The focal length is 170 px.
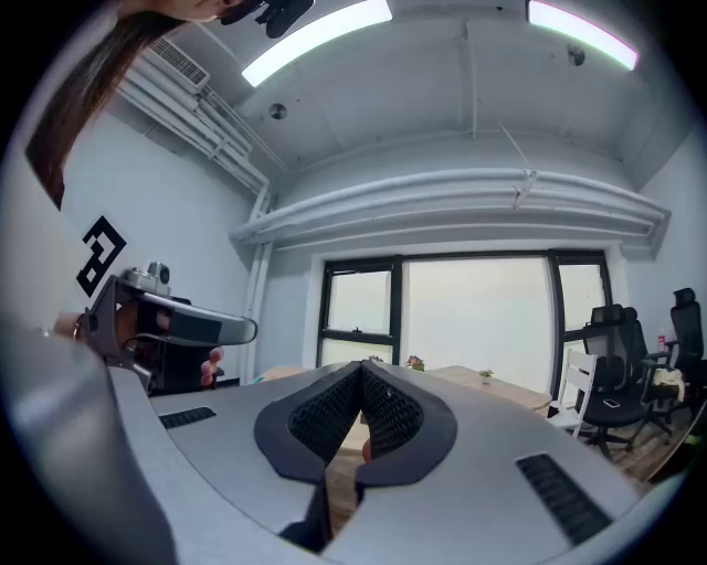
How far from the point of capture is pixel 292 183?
227.5 centimetres

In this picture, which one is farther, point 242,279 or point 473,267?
point 242,279

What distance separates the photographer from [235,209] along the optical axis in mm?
1866

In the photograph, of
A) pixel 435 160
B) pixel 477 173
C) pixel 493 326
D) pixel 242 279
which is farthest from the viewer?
pixel 242 279

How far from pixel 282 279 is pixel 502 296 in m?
2.476

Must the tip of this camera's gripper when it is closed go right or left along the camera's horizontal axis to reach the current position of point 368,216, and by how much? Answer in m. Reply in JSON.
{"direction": "right", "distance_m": 0.085}

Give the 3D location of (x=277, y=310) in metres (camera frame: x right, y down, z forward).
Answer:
(-0.999, 0.380, 1.896)

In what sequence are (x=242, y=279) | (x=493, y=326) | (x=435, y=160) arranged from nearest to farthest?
(x=493, y=326)
(x=435, y=160)
(x=242, y=279)

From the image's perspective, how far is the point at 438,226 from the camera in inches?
55.75

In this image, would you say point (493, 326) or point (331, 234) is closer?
point (493, 326)

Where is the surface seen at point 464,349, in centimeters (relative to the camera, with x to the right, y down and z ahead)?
(101.6, 67.7, 139.1)

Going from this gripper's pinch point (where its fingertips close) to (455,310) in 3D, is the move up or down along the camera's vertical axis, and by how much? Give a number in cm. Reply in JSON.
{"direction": "down", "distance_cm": 25.5}

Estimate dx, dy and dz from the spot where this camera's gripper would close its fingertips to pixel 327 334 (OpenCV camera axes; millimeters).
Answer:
(-373, 604, 1793)

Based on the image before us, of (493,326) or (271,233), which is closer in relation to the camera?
(493,326)

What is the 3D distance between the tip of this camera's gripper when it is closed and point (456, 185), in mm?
1331

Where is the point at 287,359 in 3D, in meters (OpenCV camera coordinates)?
(-0.809, 0.899, 1.687)

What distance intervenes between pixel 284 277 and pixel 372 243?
1.179m

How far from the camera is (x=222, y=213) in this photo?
1.693 meters

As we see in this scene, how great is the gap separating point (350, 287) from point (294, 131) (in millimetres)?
2188

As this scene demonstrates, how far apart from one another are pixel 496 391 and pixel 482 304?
3.319 ft

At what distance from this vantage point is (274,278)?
2.053m

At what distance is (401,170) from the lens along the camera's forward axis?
160.5cm

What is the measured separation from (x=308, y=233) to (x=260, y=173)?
1.051 metres

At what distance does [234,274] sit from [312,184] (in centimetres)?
159.6

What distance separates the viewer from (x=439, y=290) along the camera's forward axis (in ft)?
5.286

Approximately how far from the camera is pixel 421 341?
156.7cm

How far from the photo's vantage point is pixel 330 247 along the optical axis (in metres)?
1.816
